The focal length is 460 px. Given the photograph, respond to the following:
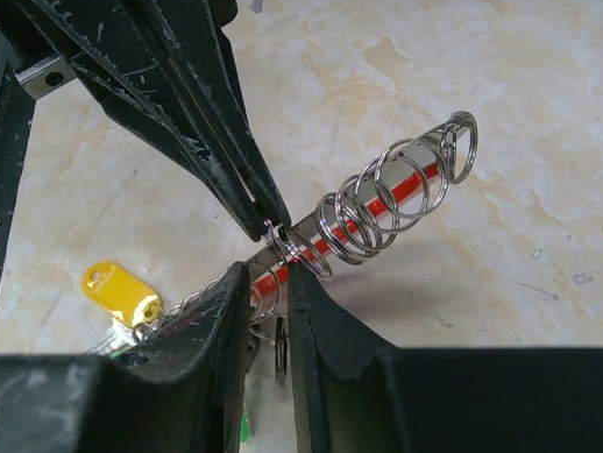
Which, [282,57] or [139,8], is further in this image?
[282,57]

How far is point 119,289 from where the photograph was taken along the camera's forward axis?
234 millimetres

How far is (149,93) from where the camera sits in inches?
4.33

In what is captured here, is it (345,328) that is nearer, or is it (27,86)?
(345,328)

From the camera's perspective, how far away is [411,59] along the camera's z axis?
0.32 meters

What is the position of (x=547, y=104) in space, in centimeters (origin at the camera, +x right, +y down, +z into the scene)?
(16.3, -8.1, 30.4)

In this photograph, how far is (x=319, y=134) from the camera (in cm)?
28.7

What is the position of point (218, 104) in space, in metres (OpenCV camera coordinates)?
(-0.022, -0.032, 0.116)

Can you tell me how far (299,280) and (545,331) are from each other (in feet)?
0.54

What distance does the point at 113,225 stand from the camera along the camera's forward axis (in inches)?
10.01

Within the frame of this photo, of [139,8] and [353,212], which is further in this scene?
[353,212]

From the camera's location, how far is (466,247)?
0.832 feet

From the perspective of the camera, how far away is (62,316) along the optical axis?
9.04 inches

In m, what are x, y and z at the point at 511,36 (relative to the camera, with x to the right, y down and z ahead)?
(0.154, -0.139, 0.334)

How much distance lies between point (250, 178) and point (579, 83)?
29.2cm

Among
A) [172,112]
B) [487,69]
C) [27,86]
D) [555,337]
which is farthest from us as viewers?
[487,69]

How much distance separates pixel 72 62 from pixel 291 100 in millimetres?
181

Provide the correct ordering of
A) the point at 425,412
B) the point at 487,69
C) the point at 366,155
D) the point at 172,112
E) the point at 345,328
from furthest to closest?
the point at 487,69 → the point at 366,155 → the point at 172,112 → the point at 345,328 → the point at 425,412

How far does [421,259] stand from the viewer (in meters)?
0.25

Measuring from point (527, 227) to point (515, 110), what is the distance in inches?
3.46

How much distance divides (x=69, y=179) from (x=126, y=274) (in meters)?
0.08

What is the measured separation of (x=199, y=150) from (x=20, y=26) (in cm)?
8.0

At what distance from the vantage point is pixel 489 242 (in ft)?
0.84
